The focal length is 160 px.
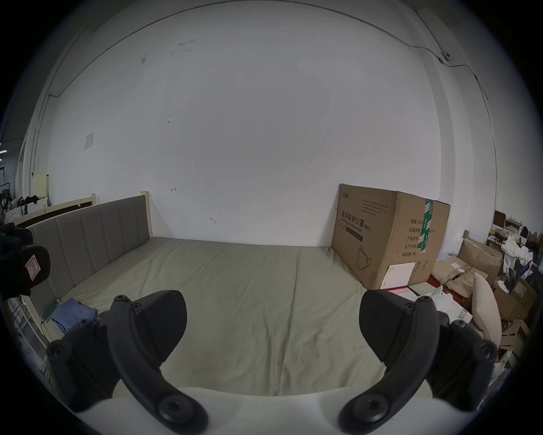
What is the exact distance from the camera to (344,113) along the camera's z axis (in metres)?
0.96

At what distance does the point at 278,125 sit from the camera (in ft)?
3.26

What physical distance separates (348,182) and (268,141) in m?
0.65

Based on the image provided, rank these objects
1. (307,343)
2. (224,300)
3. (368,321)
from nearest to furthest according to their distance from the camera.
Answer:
(368,321) < (307,343) < (224,300)

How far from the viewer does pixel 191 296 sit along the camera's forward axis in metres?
0.56

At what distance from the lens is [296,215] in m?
1.14

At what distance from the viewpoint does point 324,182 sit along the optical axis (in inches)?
43.04

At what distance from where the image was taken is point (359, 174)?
1.07m

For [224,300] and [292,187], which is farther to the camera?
[292,187]

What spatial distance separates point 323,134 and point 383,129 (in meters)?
0.56

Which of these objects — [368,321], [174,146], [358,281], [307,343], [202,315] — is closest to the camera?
[368,321]

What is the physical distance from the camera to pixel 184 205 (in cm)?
109.7

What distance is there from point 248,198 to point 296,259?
523mm

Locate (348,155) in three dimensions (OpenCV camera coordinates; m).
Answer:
(0.561, -0.455, 1.038)

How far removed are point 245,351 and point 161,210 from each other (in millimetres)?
1182

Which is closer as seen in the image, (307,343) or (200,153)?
(307,343)

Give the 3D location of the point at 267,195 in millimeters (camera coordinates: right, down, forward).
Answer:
(-24, -152, 1103)

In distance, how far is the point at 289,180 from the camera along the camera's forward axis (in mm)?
1084

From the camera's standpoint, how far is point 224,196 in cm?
109.5

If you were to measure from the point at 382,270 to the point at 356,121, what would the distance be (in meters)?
1.06

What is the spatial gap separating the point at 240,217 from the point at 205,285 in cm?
58.3

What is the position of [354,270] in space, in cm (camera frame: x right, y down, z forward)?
(48.3, 30.7, 82.0)
